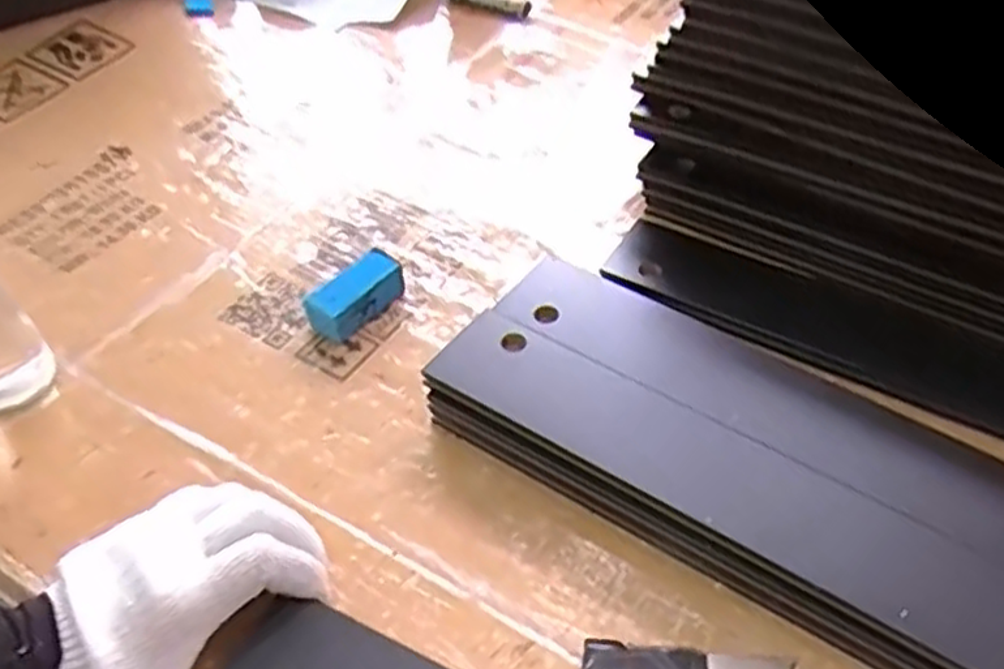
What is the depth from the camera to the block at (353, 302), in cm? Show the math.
Edge pixels: (312, 329), (399, 263)
Actual size across the view: about 6.8 cm
Size in pixels = sqrt((399 - 312)^2 + (329 - 263)^2) = 109 px
Focal length: about 850 px
Distance = focal length * actual size / size in pixels = 850 * 6.8 / 109 = 53.0 cm
